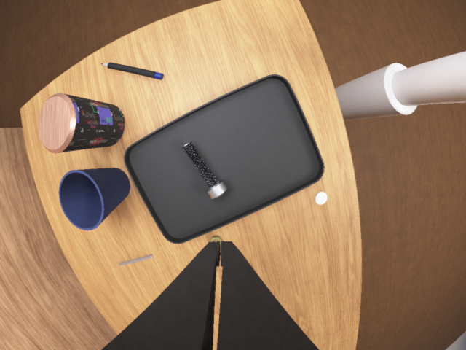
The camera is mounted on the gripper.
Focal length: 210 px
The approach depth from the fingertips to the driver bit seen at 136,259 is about 6.6 in.
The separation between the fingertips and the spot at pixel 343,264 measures 12.2 in.
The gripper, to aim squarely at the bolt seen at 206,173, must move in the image up.
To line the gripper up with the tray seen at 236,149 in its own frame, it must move 1.9 in up.
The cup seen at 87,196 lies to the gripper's left.
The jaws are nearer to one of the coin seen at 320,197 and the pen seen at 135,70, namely the coin.
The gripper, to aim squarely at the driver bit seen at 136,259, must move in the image down.
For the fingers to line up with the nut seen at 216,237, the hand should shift 0.5 in to the left.
